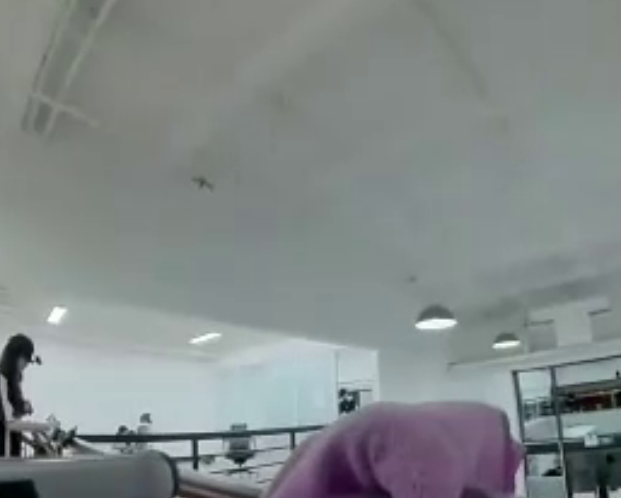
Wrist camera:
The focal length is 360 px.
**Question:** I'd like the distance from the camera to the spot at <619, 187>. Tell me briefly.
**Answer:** Around 10.7 ft.

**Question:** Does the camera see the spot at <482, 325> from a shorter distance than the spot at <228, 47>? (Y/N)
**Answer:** N

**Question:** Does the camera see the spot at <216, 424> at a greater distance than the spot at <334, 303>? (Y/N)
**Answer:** Y

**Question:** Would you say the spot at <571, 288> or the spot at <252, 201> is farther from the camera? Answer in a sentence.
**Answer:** The spot at <571, 288> lies farther out.

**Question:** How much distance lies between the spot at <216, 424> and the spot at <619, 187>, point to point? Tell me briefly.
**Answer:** About 29.4 ft.

